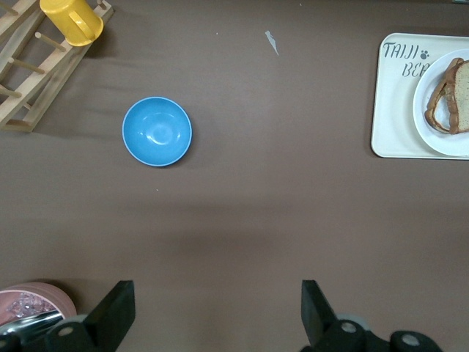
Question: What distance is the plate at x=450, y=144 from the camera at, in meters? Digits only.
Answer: 0.646

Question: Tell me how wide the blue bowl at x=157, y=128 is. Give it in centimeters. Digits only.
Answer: 13.2

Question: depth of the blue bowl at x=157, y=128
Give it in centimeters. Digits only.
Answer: 59.1

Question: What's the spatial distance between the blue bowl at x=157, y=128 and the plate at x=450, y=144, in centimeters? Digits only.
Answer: 66.0

